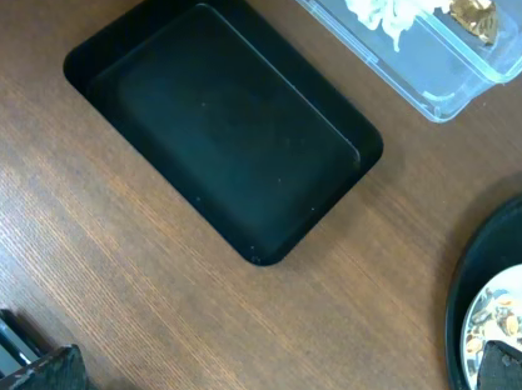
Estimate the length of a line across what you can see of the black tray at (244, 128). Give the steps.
Actual size ~ 19.7 cm
Edges: (160, 171), (288, 43)
Size in pixels = sqrt((288 - 160)**2 + (171 - 43)**2) = 181 px
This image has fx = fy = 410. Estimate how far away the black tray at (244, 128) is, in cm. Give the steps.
Depth = focal length * actual size / size in pixels = 410 * 19.7 / 181 = 44.6 cm
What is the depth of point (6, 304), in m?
0.355
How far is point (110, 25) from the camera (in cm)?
38.6
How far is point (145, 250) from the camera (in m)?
0.386
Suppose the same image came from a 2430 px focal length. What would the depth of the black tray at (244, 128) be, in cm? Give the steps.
Depth = focal length * actual size / size in pixels = 2430 * 19.7 / 181 = 264.5 cm
